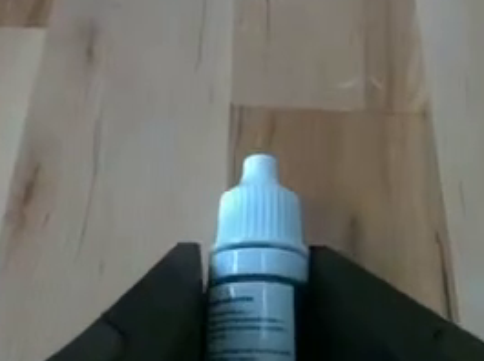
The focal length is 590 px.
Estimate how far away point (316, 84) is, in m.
0.132
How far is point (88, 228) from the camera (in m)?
0.116
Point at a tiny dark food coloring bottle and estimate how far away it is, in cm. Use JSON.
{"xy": [249, 343], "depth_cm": 8.9}
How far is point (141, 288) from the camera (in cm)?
8.5
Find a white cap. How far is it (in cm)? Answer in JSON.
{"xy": [258, 216], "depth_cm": 9.9}
